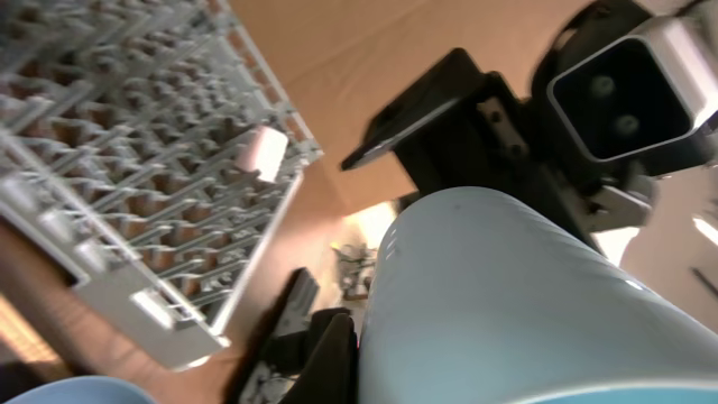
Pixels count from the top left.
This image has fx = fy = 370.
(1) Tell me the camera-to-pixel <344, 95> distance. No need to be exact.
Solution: Looks like 0.92 m.
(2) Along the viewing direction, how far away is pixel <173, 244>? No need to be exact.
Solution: Maybe 0.50 m.
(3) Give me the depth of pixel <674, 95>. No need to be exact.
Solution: 0.13 m or so.
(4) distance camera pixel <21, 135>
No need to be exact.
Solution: 0.38 m, roughly.
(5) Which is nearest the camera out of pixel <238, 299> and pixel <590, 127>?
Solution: Should be pixel <590, 127>.
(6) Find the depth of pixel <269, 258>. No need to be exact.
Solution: I'd say 0.68 m.
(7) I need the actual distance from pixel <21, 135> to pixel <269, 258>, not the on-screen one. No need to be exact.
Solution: About 0.40 m apart.
